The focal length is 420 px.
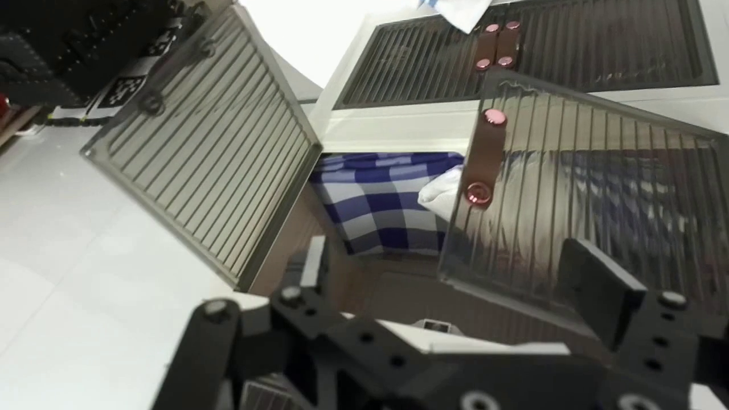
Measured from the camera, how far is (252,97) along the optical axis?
1.353 ft

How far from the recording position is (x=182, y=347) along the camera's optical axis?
0.307 feet

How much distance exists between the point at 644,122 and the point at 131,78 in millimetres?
1755

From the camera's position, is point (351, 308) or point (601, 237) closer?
point (601, 237)

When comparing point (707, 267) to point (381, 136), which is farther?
point (381, 136)

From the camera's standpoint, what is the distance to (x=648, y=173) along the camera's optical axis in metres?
0.330

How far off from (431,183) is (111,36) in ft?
5.300

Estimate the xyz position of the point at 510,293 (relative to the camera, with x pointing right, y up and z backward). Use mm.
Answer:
(109, -66, -311)

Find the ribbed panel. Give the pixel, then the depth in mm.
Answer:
(672, 170), 322 mm

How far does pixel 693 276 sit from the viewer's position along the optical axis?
10.74 inches

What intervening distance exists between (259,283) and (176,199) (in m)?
0.156

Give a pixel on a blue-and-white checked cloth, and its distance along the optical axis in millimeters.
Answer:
[387,199], 537 millimeters

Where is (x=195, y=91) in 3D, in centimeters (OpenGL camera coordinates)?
(-14.3, 9.6, -35.5)

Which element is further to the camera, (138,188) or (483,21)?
(483,21)

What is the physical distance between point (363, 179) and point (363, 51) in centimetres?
21.3

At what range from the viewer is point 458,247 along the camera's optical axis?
0.345 meters

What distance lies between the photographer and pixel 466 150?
42.5 centimetres

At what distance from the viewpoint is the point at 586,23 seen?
0.462 meters

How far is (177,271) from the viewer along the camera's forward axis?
107.5 centimetres
